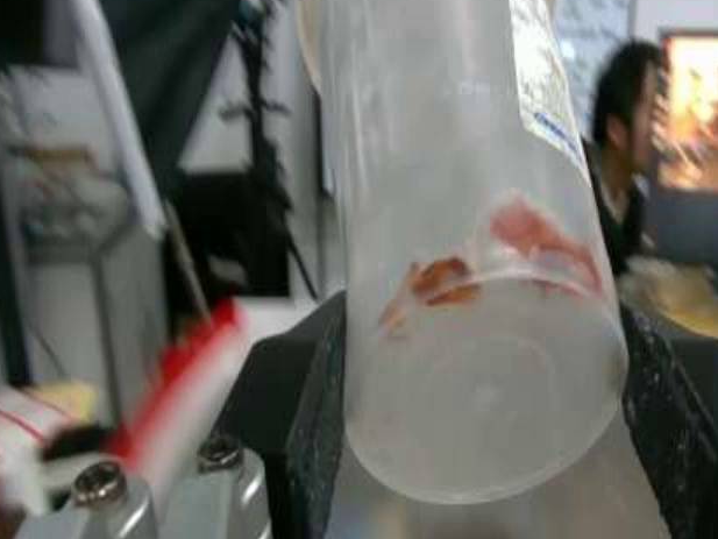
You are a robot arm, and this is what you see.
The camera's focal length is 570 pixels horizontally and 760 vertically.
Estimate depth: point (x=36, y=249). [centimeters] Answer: 154.2 centimeters.
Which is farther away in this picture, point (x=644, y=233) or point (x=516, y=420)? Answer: Point (x=644, y=233).
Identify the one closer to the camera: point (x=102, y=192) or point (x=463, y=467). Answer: Point (x=463, y=467).
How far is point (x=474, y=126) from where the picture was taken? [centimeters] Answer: 10.8 centimeters.
